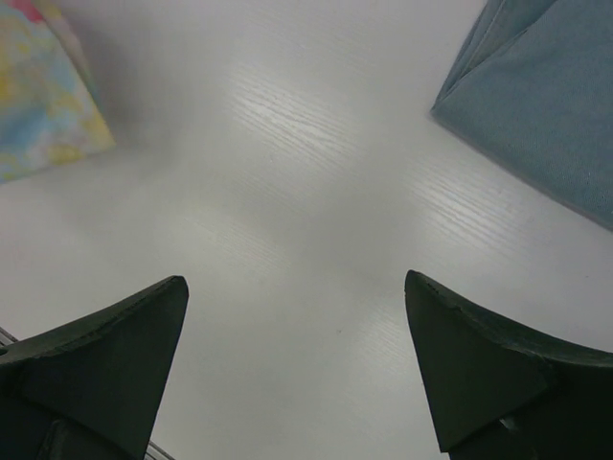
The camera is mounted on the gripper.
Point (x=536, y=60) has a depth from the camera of 28.0 centimetres.
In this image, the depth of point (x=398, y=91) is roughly 32.4 centimetres.
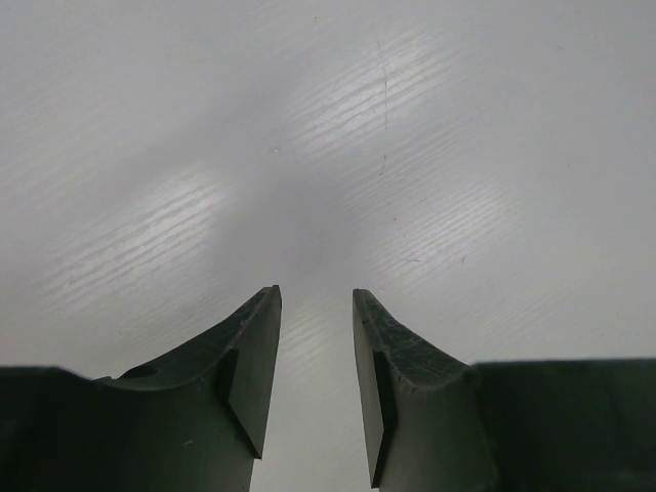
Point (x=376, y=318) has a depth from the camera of 10.9 centimetres.
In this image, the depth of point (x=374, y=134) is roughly 20.9 centimetres.
